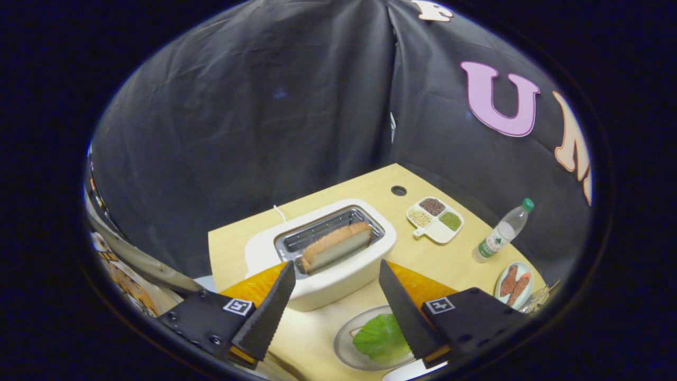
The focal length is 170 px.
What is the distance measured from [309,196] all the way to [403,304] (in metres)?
0.488

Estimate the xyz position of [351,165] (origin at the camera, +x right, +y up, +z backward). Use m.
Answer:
(0.040, 0.175, -0.815)

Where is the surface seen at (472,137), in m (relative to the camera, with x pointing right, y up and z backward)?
(0.451, 0.241, -0.446)

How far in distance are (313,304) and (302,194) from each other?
0.627 m

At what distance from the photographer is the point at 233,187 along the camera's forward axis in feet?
1.984

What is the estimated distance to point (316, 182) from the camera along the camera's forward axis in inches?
31.37

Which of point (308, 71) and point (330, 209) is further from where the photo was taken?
point (308, 71)

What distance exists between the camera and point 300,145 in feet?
2.154

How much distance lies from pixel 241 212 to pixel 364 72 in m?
0.871

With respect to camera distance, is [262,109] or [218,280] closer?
[218,280]

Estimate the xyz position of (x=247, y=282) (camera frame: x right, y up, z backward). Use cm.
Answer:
(-6.6, -6.8, -9.3)

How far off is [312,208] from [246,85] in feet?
1.771

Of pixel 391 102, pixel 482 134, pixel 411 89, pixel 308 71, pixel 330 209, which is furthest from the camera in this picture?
pixel 391 102

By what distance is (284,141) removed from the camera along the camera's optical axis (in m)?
0.615

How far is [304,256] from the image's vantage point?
16.8 centimetres

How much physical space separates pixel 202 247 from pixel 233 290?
913 millimetres

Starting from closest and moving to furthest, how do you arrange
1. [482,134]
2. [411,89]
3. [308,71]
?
1. [482,134]
2. [308,71]
3. [411,89]

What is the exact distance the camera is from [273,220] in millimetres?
446

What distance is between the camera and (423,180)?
2.033ft

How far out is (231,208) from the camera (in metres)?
0.644

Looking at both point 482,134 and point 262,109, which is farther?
point 262,109

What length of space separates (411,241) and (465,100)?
56.9 centimetres

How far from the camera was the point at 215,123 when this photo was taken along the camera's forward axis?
0.421 m
